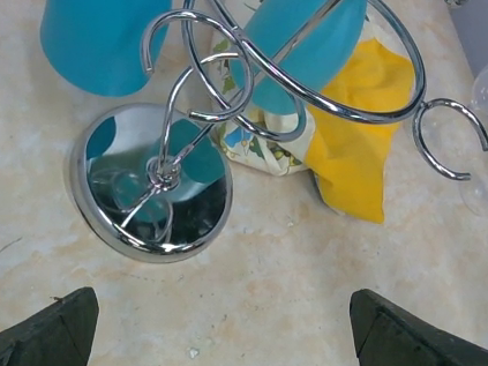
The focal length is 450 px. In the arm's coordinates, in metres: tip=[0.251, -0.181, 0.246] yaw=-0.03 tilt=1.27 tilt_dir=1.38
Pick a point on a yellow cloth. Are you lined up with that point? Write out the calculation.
Yellow cloth: at (347, 150)
Spot straight below the gripper: (93, 364)
Gap right in the picture ~ 0.223 m
Gap up in the picture ~ 0.217 m
Picture right, in the arm's axes = (cos(yaw), sin(yaw)) = (cos(-0.03), sin(-0.03)) = (1.000, -0.030)
Picture up, in the arm's axes = (-sin(yaw), cos(yaw)) = (0.030, 1.000)
Move = gap right * picture right + gap up * picture up = 0.223 * (1.000, -0.030) + 0.217 * (0.030, 1.000) = (0.230, 0.210) m
Goal = tip + move = (0.251, -0.181) + (0.230, 0.210) = (0.481, 0.029) m
Distance to move = sqrt(0.230**2 + 0.210**2) = 0.311 m
Lined up (within 0.02 m)? 0.311 >= 0.02, so no
